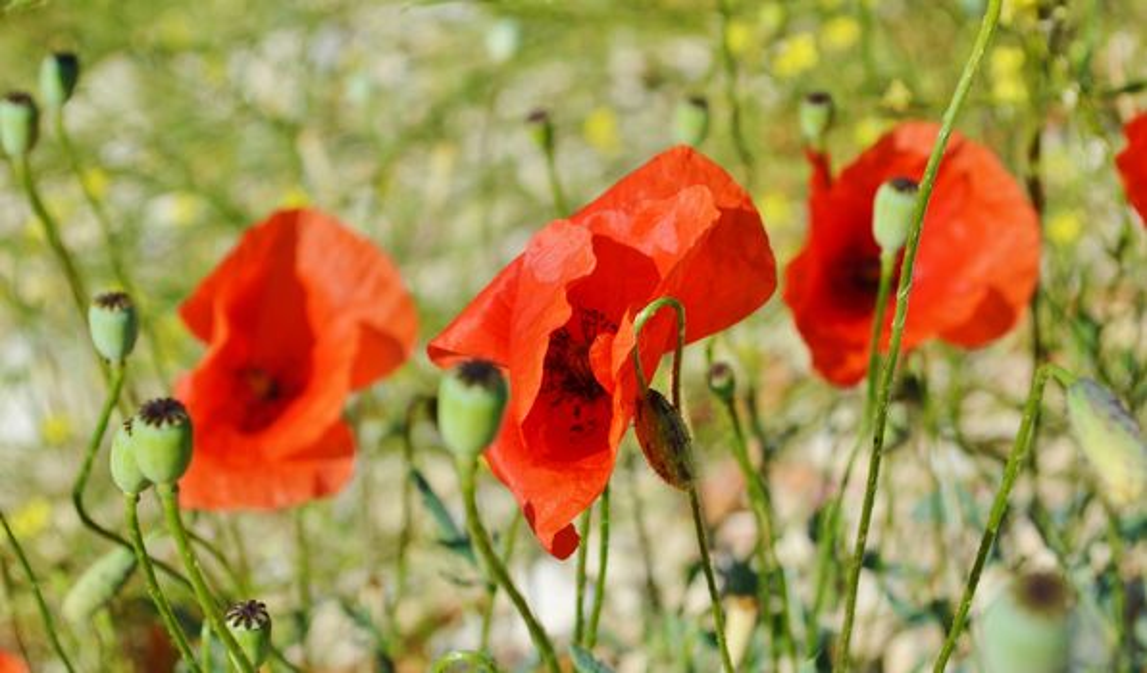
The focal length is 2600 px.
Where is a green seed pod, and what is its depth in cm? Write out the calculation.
Position in the image: (472, 406)
Edge pixels: (462, 454), (480, 360)
Apparent span = sqrt((480 - 462)^2 + (454 - 360)^2) = 96 px
True span: about 1.5 cm
Distance = focal length * true span / apparent span = 2600 * 1.5 / 96 = 40.6 cm
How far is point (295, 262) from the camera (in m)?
0.628
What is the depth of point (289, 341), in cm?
64.8
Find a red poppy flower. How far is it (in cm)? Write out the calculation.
Position in the image: (595, 322)
Edge pixels: (499, 475), (714, 164)
Apparent span = sqrt((714 - 499)^2 + (475 - 164)^2) = 378 px
True span: about 7.1 cm
Distance = focal length * true span / apparent span = 2600 * 7.1 / 378 = 48.8 cm
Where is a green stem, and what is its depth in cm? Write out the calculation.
Position in the image: (601, 568)
Edge pixels: (591, 648), (609, 485)
Apparent span = sqrt((609 - 591)^2 + (648 - 485)^2) = 164 px
True span: about 3.2 cm
Distance = focal length * true span / apparent span = 2600 * 3.2 / 164 = 50.7 cm
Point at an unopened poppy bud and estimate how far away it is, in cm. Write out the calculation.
Position in the image: (1109, 441)
Edge pixels: (1080, 379), (1138, 502)
Apparent span = sqrt((1138 - 1080)^2 + (502 - 379)^2) = 136 px
True span: about 2.3 cm
Distance = focal length * true span / apparent span = 2600 * 2.3 / 136 = 44.0 cm
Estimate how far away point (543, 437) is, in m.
0.493
